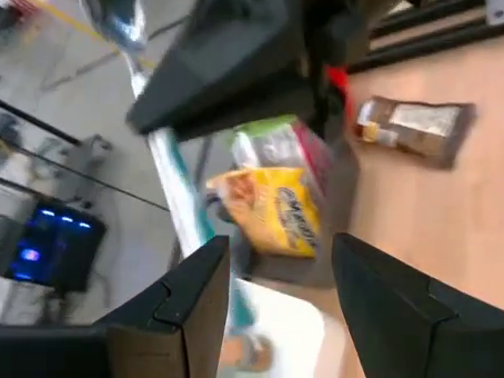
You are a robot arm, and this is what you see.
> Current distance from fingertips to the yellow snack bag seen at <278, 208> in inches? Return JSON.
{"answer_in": 11.3}
